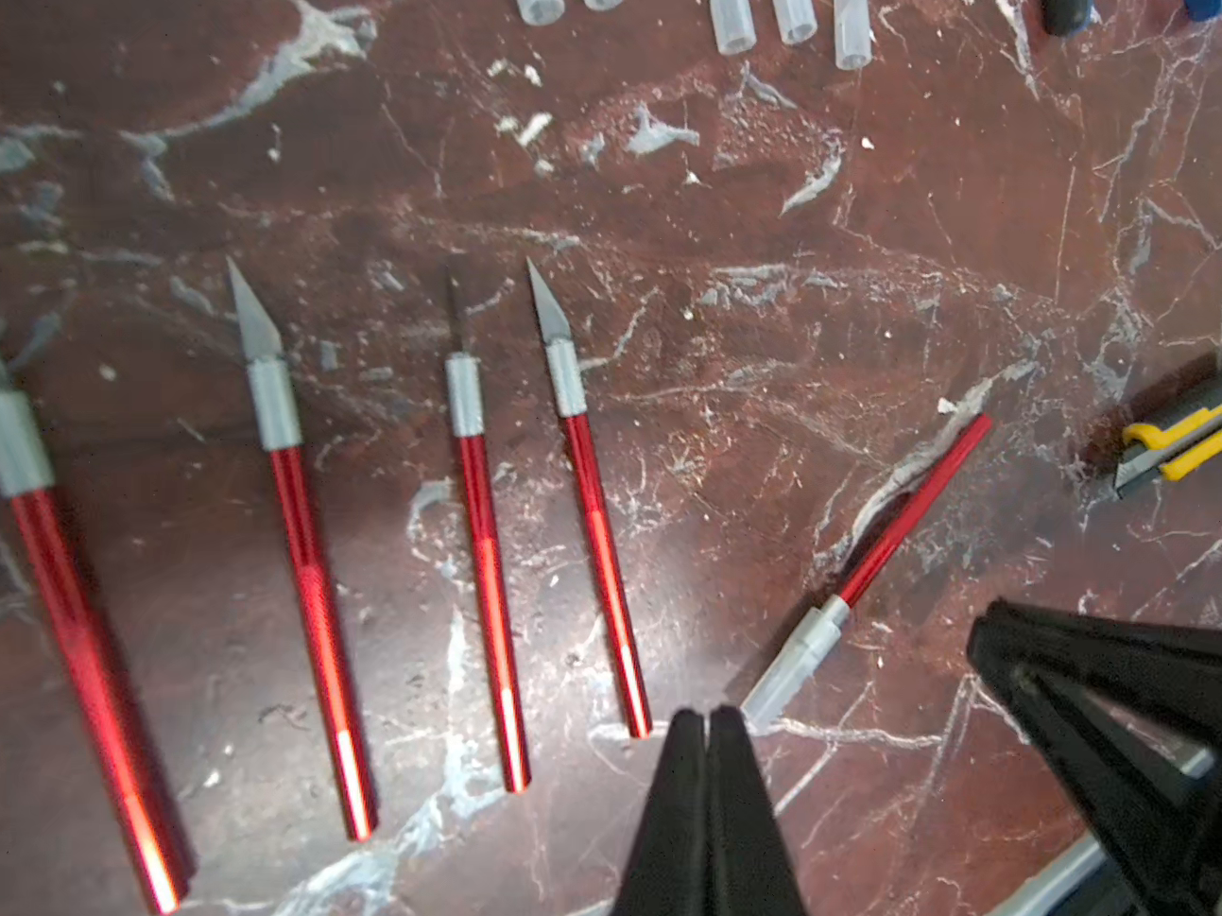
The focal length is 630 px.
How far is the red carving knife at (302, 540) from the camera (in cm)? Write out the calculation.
Actual size: about 13.2 cm
Edges: (251, 289), (364, 839)
Apparent size = sqrt((364 - 251)^2 + (839 - 289)^2) = 561 px
Distance = focal length * actual size / apparent size = 630 * 13.2 / 561 = 14.8 cm
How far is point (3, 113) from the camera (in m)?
0.138
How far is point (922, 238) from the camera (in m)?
0.251
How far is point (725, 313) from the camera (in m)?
0.213
